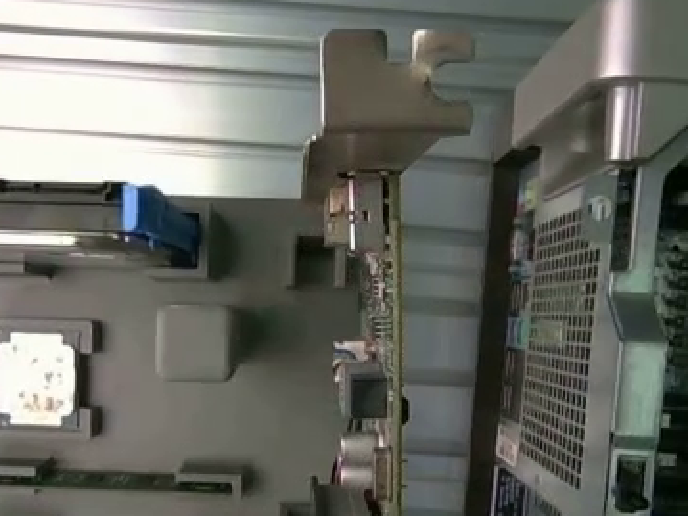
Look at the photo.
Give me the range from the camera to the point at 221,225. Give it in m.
Somewhere near 0.406 meters.
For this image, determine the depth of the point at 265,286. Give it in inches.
Around 16.4 inches.
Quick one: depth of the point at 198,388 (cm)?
41.2 centimeters or so.
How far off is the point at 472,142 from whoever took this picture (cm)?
The depth is 42.8 centimeters.
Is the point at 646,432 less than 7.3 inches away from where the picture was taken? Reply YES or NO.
NO.
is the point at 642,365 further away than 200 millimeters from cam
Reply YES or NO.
YES.
